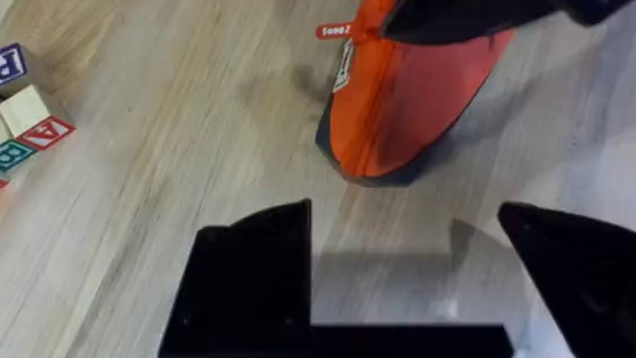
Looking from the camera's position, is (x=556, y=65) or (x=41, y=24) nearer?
(x=556, y=65)

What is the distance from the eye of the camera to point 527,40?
1.044ft

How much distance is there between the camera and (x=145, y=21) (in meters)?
0.337

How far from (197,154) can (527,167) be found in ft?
0.782

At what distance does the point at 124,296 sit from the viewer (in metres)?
0.287

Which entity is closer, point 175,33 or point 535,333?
point 535,333

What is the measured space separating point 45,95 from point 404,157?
0.263 meters

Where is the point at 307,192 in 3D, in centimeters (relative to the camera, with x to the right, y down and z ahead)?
(-0.8, 1.0, 29.8)

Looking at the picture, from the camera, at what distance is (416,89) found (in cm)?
24.1

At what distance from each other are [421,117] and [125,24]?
25.1 centimetres

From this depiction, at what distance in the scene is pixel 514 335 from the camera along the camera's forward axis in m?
0.271

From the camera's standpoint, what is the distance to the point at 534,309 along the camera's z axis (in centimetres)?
27.3

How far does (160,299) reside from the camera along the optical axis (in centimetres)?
28.6

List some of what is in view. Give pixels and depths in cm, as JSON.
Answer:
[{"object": "bag", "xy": [408, 104], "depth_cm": 24.4}]

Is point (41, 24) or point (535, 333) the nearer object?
point (535, 333)

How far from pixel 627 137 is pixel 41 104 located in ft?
1.360

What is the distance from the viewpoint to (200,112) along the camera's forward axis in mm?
316

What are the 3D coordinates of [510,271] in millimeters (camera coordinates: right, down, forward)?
(129, 62, 280)
